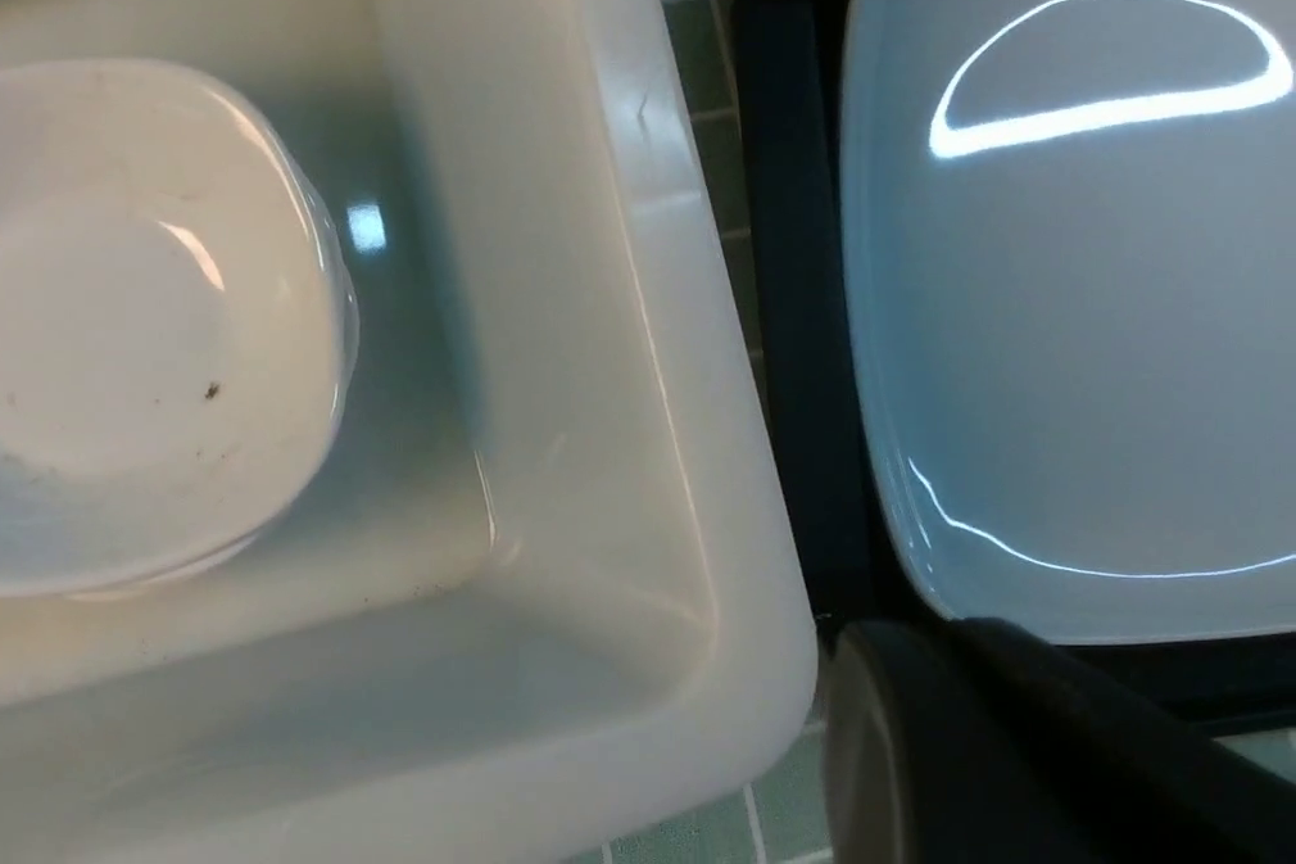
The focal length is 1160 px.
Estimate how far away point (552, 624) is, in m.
0.296
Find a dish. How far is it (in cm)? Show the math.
Position in the image: (60, 399)
Edge pixels: (48, 63), (84, 591)
Size in pixels = √((84 - 48)² + (591 - 63)²) = 529 px
Actual size ≈ 12.3 cm
Depth = focal length · actual size / size in pixels = 1160 · 12.3 / 529 = 27.0 cm
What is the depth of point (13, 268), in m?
0.290
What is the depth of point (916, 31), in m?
0.380
